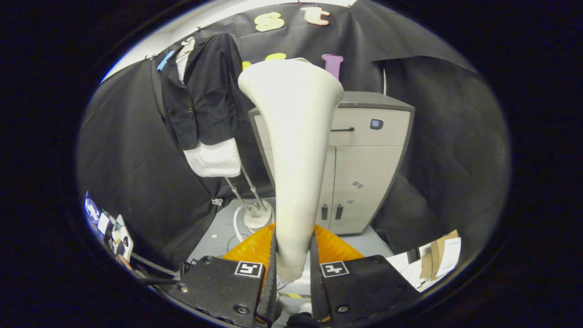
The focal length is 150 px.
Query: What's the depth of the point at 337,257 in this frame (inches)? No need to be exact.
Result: 3
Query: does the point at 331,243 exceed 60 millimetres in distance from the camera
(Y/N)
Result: Y
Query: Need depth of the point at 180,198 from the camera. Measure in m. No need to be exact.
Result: 0.71
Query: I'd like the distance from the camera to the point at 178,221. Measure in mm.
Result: 656
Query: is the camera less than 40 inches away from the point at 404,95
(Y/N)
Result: Y
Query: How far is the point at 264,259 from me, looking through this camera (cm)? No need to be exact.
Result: 8
